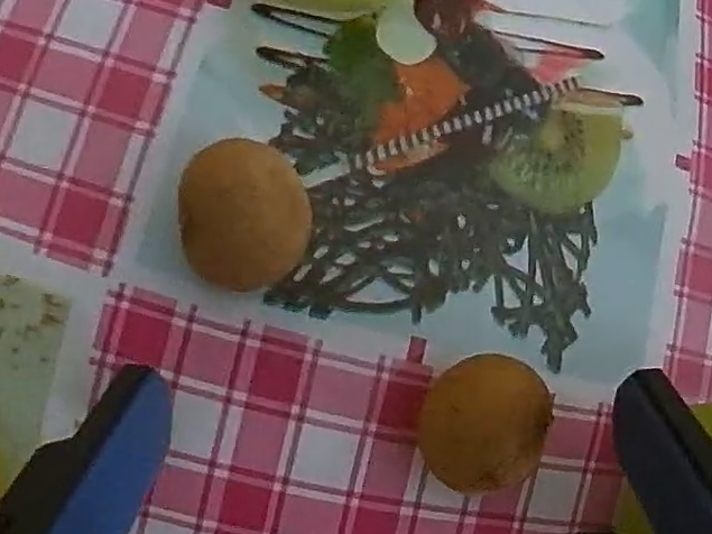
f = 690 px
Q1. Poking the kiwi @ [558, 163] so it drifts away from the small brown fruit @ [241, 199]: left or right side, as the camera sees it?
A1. left

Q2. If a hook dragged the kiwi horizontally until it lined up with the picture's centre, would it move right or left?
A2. left

